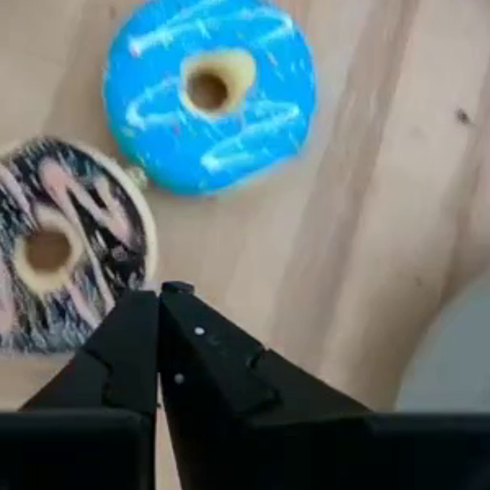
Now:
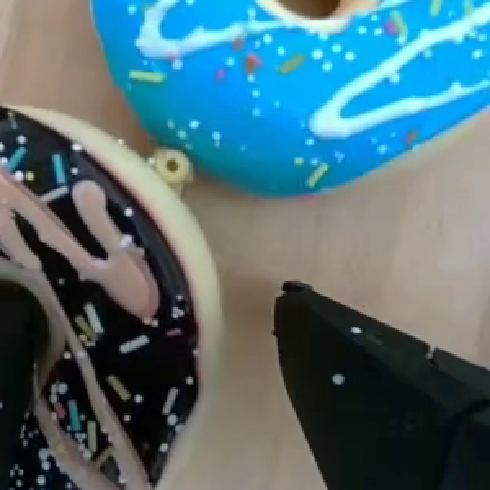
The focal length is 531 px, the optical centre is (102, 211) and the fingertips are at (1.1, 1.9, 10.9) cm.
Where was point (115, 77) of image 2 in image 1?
[111, 130]
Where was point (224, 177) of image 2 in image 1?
[160, 183]
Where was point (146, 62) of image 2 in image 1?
[127, 126]
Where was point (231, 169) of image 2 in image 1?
[164, 179]
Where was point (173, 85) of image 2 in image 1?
[140, 137]
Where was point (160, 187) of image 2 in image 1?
[132, 185]
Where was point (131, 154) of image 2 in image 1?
[118, 167]
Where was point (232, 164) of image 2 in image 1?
[165, 176]
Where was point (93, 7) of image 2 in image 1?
[105, 97]
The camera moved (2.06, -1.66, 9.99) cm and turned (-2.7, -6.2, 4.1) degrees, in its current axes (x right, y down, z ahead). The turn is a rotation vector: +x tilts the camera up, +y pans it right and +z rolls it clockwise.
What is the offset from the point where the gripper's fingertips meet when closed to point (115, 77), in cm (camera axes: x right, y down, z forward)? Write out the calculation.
In image 1: (111, 130)
Lens distortion: small
Without the rotation = (111, 130) rotated by (2.7, 6.2, -4.1) degrees = (162, 101)
Parallax in x = 162 - 115 = 47 px
Pixels from centre = 162 - 102 = 60 px
Depth = (focal length · move right - pixels from centre · move ahead) / parallax = (531 · 2.06 - 60 · 9.99) / 47 = (1093.86 - 599.4) / 47 = 494.46 / 47 = 10.5 cm
Right of the camera = (x - centre x) · depth / focal length = (115 - 102) · 10.5 / 531 = 0.3 cm
Down from the camera = (y - centre y) · depth / focal length = (77 - 211) · 10.5 / 531 = -2.6 cm
From the fingertips = (right, down, depth) - fingertips = (0.3, -2.6, 10.5) - (1.1, 1.9, 10.9) = (-0.8, -4.5, -0.4) cm
Between the fingers? no
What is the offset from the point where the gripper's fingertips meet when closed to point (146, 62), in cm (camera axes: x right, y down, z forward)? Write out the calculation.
In image 1: (127, 126)
Lens distortion: small
Without the rotation = (127, 126) rotated by (2.7, 6.2, -4.1) degrees = (178, 95)
Parallax in y = 95 - 62 = 33 px
Pixels from centre = 95 - 211 = -116 px
Depth = (focal length · move down - pixels from centre · move ahead) / parallax = (531 · (-1.66) - (-116) · 9.99) / 33 = (-881.46 - (-1158.84)) / 33 = 277.38 / 33 = 8.4 cm
Right of the camera = (x - centre x) · depth / focal length = (146 - 102) · 8.4 / 531 = 0.7 cm
Down from the camera = (y - centre y) · depth / focal length = (62 - 211) · 8.4 / 531 = -2.4 cm
From the fingertips = (right, down, depth) - fingertips = (0.7, -2.4, 8.4) - (1.1, 1.9, 10.9) = (-0.4, -4.3, -2.5) cm
Between the fingers? no
